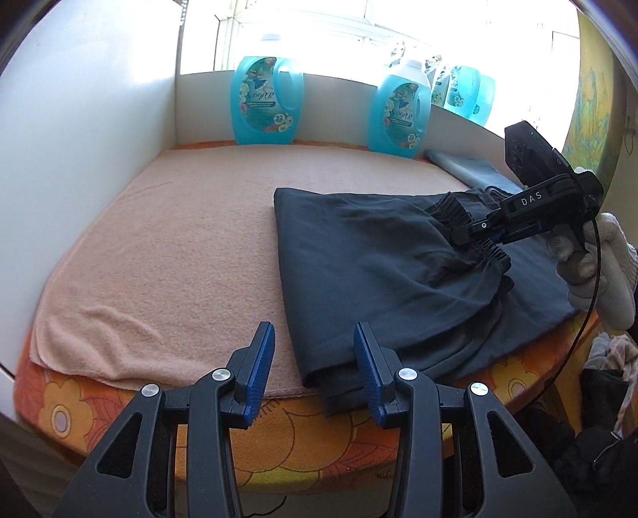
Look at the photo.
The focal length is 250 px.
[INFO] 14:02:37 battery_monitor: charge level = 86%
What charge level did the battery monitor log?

86%

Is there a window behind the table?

Yes, there is a bright window behind the table.

What's the camera's distance to the surface at (446, 148)? I need it in inches. Use a full sentence.

The estimated depth of the surface at (446, 148) from the camera is 25in.

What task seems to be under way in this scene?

Dark clothing is being folded on a table using hand-held grippers.

What is the depth value of the peach blanket seen at (180, 239)? I need it in inches. Tell me briefly.

The peach blanket seen at (180, 239) sits 9in from the camera.

how far away is the surface at (187, 299) from the camera in this shot
I need it in inches. Use a full sentence.

The surface at (187, 299) has a depth from the camera of 7in.

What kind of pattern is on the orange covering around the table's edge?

Large flowers

